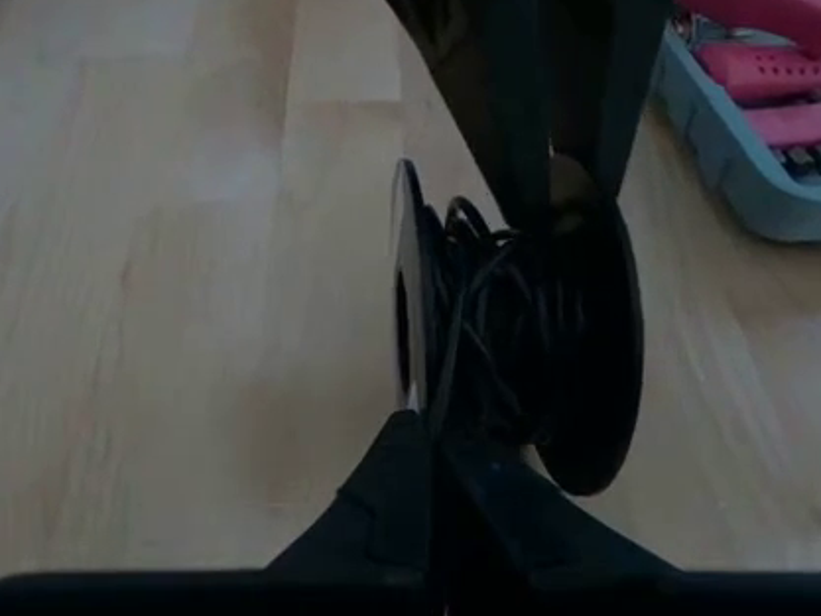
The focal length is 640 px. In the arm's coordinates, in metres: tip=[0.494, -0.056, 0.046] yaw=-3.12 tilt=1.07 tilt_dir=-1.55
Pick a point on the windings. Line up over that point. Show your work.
Windings: at (465, 394)
Where the gripper would land: (413, 538)
Gap right in the picture ~ 0.006 m
Gap up in the picture ~ 0.009 m
Picture right, in the arm's axes = (cos(yaw), sin(yaw)) = (cos(-3.12), sin(-3.12)) = (-1.000, -0.022)
Picture up, in the arm's axes = (-sin(yaw), cos(yaw)) = (0.022, -1.000)
Move = gap right * picture right + gap up * picture up = 0.006 * (-1.000, -0.022) + 0.009 * (0.022, -1.000) = (-0.006, -0.009) m
Goal = tip + move = (0.494, -0.056) + (-0.006, -0.009) = (0.488, -0.065) m
Distance to move = sqrt((-0.006)**2 + (-0.009)**2) = 0.011 m
Lined up before moving (within 0.02 m)? 0.011 < 0.02, so yes
